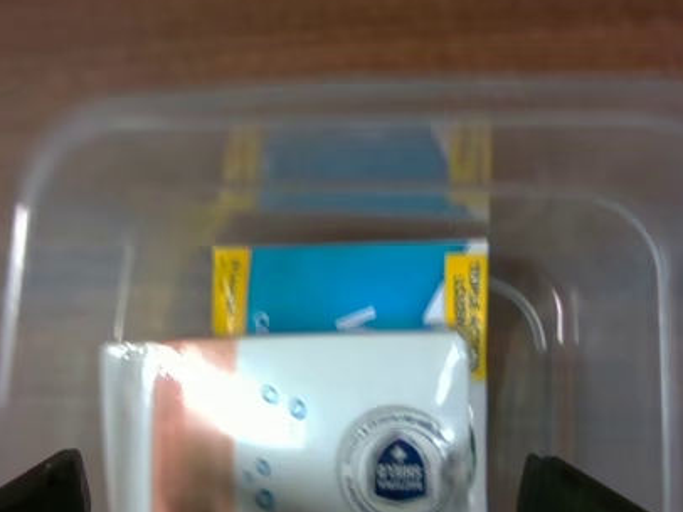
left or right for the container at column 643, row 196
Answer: right
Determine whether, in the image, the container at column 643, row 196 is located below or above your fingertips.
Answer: above
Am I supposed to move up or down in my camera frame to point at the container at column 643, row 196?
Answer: up
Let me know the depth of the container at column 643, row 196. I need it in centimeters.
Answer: roughly 17.7 cm
